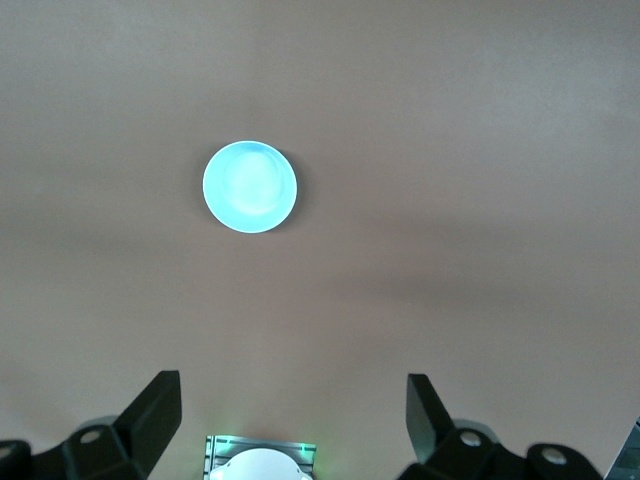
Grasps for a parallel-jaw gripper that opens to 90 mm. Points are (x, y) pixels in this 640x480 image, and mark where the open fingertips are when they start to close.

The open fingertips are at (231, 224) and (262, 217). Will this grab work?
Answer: No

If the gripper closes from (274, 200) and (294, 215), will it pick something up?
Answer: Yes

